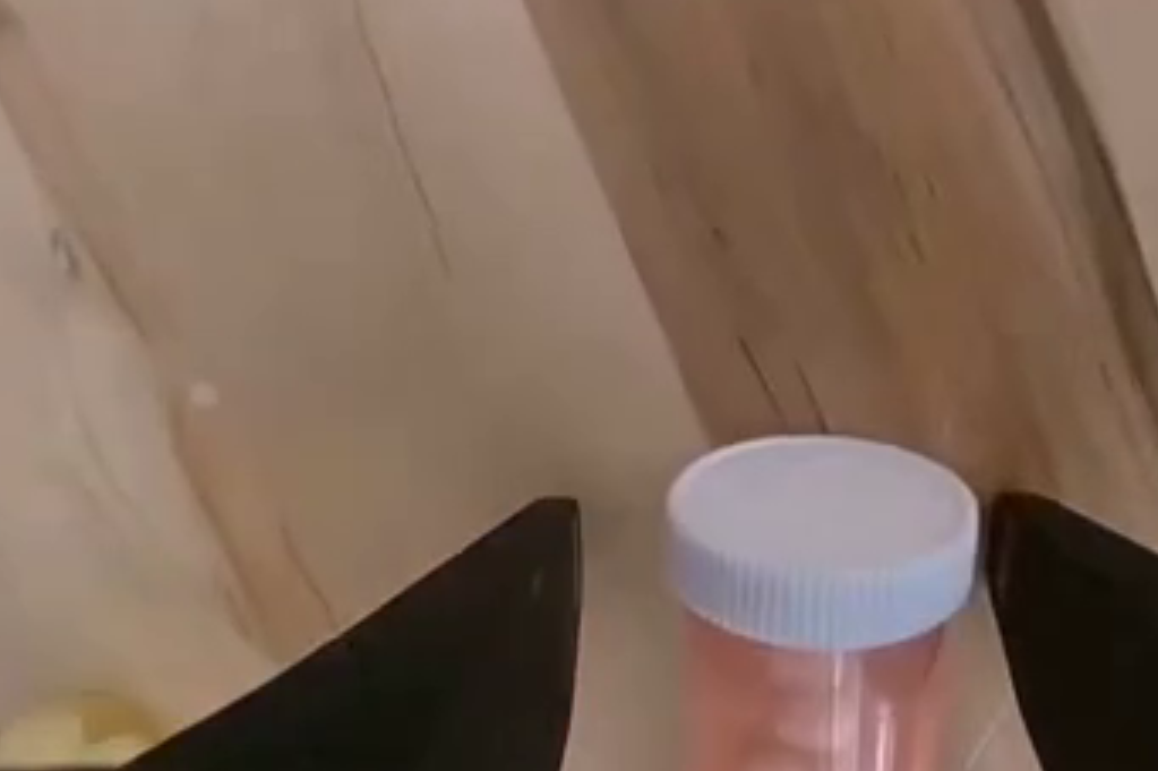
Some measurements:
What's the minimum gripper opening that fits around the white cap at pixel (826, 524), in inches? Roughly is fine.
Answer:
1 inch.
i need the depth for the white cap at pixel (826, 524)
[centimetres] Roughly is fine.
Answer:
10 centimetres.
